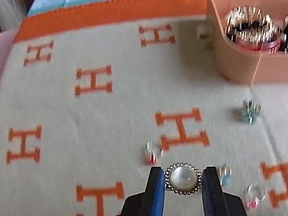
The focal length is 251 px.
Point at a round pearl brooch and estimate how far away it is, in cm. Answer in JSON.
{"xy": [182, 180], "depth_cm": 12.8}
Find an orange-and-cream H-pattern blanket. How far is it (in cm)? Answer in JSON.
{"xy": [83, 48], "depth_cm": 31.5}
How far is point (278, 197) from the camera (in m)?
0.21
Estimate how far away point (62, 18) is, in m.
0.36
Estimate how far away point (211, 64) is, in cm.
29.7
